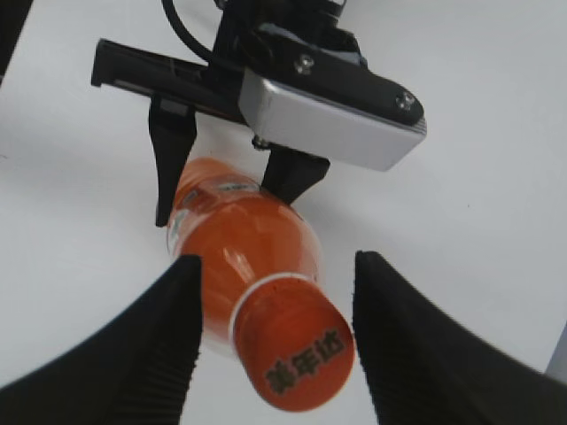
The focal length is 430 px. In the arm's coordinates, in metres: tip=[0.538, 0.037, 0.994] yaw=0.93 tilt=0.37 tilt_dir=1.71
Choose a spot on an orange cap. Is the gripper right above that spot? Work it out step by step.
Orange cap: pixel (296, 341)
Spot straight below the gripper: (281, 287)
Gap right in the picture: about 0.000 m
Gap up in the picture: about -0.008 m
Picture right, in the arm's axes = (cos(yaw), sin(yaw)) = (cos(0.93), sin(0.93)) = (0.598, 0.802)
Picture up, in the arm's axes = (-sin(yaw), cos(yaw)) = (-0.802, 0.598)
Move = gap right * picture right + gap up * picture up = 0.000 * (0.598, 0.802) + (-0.008) * (-0.802, 0.598) = (0.006, -0.005) m
New position = tip + move = (0.538, 0.037) + (0.006, -0.005) = (0.544, 0.032) m
Length of the move = sqrt(0.006^2 + (-0.005)^2) = 0.008 m
Lined up (within 0.02 m)? 0.008 < 0.02, so yes
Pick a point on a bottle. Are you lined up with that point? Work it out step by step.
Bottle: pixel (247, 231)
Spot straight below the gripper: (281, 287)
Gap right in the picture: about -0.004 m
Gap up in the picture: about 0.010 m
Picture right, in the arm's axes = (cos(yaw), sin(yaw)) = (cos(0.93), sin(0.93)) = (0.598, 0.802)
Picture up, in the arm's axes = (-sin(yaw), cos(yaw)) = (-0.802, 0.598)
Move = gap right * picture right + gap up * picture up = -0.004 * (0.598, 0.802) + 0.010 * (-0.802, 0.598) = (-0.010, 0.003) m
New position = tip + move = (0.538, 0.037) + (-0.010, 0.003) = (0.528, 0.040) m
Length of the move = sqrt((-0.010)^2 + 0.003^2) = 0.010 m
Lined up (within 0.02 m)? 0.010 < 0.02, so yes
